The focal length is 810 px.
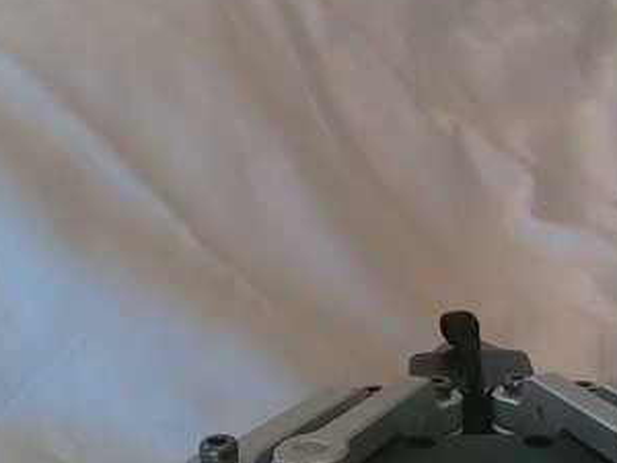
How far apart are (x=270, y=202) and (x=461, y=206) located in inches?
4.44

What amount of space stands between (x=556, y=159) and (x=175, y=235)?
0.882ft

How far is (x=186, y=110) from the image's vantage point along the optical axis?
246 millimetres

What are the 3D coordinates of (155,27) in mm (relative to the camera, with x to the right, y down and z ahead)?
(-48, -65, 262)

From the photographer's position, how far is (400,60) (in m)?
0.410

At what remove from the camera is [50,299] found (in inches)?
7.37

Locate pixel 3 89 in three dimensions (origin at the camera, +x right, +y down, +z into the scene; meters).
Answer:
(-0.075, -0.035, 0.210)

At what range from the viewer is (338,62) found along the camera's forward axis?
1.152ft

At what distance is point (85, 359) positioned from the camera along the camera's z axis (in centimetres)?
18.5

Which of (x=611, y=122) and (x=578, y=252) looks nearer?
(x=578, y=252)

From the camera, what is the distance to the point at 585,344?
28.6 centimetres

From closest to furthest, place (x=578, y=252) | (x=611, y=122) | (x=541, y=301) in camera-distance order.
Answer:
(x=541, y=301)
(x=578, y=252)
(x=611, y=122)

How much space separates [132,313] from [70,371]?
0.064 ft

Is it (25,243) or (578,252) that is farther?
(578,252)

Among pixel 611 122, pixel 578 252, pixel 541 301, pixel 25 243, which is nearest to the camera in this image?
pixel 25 243

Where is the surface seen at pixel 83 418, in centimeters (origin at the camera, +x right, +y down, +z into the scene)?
(-4.6, 3.9, 18.0)

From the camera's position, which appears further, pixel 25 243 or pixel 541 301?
pixel 541 301

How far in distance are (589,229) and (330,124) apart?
0.438 ft

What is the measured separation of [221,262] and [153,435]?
0.051m

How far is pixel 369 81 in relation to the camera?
1.170ft

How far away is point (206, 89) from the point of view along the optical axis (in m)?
0.258

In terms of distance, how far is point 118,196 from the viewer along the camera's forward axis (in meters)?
0.212

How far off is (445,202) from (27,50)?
169mm
